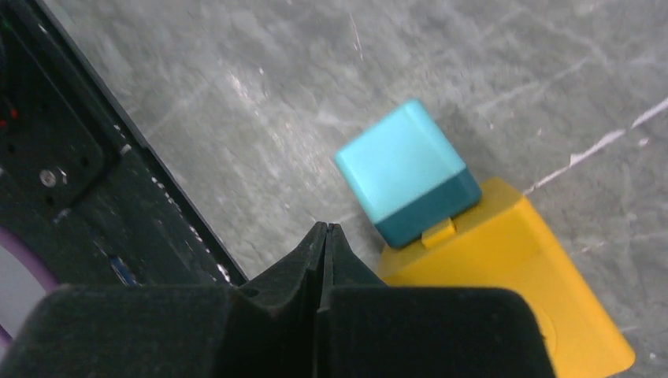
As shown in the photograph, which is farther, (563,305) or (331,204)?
(331,204)

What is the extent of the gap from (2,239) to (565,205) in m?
0.34

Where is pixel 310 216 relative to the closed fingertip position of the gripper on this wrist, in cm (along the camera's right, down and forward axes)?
(-1.0, -0.4, 3.1)

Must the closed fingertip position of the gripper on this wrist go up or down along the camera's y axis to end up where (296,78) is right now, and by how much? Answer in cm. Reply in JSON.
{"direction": "up", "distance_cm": 7.3}

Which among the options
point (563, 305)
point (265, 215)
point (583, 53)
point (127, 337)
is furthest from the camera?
point (265, 215)

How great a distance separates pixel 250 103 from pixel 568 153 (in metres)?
0.15

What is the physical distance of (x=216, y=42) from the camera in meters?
0.18

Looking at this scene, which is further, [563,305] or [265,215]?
[265,215]

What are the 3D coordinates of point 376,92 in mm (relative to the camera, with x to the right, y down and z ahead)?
(17, -45, 162)

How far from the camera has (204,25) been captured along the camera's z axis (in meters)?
0.18

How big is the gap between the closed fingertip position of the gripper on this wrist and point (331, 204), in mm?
29

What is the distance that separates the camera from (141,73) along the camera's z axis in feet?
0.63

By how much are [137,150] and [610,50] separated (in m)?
0.24

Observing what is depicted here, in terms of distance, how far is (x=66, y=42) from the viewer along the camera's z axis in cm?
20.1

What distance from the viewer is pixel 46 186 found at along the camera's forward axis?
0.21 meters

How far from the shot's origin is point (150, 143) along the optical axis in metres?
0.20

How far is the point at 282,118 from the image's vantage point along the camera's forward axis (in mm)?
175

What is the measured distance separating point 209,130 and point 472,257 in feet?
0.48

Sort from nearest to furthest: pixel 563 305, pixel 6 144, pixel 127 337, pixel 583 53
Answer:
pixel 127 337 < pixel 563 305 < pixel 583 53 < pixel 6 144

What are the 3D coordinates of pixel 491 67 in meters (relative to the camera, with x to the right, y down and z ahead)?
(0.066, -0.052, 0.148)

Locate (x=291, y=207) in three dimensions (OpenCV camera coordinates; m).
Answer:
(-0.026, 0.011, 0.182)

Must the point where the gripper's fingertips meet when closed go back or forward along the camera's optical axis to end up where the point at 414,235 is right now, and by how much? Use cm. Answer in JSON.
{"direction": "back", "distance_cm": 2.3}

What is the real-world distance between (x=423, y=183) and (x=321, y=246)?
43mm

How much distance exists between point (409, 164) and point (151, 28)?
0.16 meters

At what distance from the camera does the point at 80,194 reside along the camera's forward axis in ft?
0.68

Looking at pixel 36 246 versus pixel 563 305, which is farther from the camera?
pixel 36 246

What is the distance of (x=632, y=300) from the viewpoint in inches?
5.89
